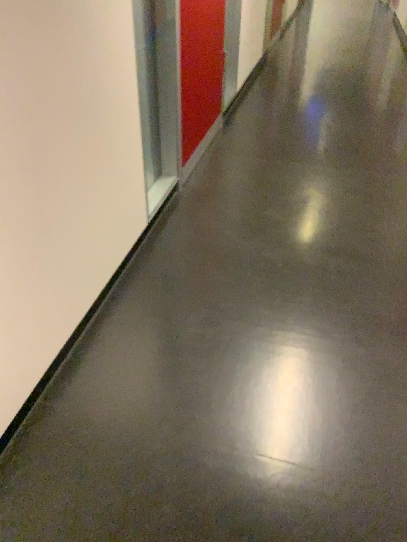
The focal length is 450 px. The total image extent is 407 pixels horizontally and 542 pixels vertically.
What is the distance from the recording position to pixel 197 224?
2186 millimetres

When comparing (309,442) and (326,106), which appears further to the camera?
(326,106)

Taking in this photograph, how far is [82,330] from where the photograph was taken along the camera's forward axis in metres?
1.56

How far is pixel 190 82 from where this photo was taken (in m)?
2.39

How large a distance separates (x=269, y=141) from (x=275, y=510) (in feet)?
7.87

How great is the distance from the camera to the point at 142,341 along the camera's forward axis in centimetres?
157

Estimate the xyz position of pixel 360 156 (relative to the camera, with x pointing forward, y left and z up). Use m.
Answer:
(2.85, -0.99, 0.68)

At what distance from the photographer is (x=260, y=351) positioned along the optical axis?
1.54m

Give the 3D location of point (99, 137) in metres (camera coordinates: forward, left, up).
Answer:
(1.45, 0.33, 0.41)

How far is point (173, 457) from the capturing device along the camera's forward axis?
1229 mm

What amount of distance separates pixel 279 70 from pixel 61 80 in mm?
3703

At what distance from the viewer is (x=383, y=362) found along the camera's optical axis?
1500 millimetres

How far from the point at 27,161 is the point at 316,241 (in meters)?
1.37

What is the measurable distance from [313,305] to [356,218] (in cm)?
73

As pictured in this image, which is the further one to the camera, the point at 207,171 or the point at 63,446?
the point at 207,171

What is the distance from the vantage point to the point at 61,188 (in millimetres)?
1271

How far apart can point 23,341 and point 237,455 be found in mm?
657

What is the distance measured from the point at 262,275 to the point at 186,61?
1172 mm

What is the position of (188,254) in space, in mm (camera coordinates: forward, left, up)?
(1985, 61, 49)

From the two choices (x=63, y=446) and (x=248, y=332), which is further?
(x=248, y=332)

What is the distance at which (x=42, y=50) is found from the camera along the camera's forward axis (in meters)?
1.08

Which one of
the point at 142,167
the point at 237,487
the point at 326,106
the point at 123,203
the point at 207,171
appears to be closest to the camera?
the point at 237,487

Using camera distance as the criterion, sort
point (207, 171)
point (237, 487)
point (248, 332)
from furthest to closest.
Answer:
point (207, 171) > point (248, 332) > point (237, 487)
